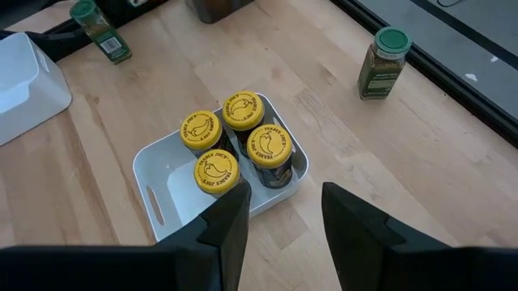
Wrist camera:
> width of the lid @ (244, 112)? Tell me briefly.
The width across the lid @ (244, 112) works out to 1.9 inches.
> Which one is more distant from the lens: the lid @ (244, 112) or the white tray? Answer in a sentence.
Depth comparison of the lid @ (244, 112) and the white tray: the farther is the white tray.
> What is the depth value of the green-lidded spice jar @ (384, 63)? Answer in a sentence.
The camera is separated from the green-lidded spice jar @ (384, 63) by 13.5 inches.
